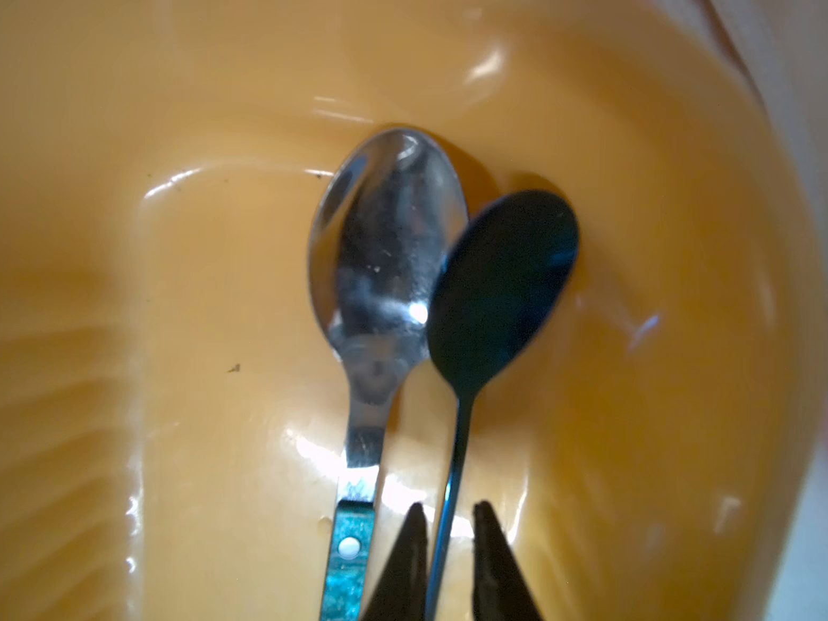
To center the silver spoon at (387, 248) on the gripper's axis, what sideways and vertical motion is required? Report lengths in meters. 0.014 meters to the left, 0.064 meters up
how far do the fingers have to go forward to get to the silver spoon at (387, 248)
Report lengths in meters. 0.020 meters
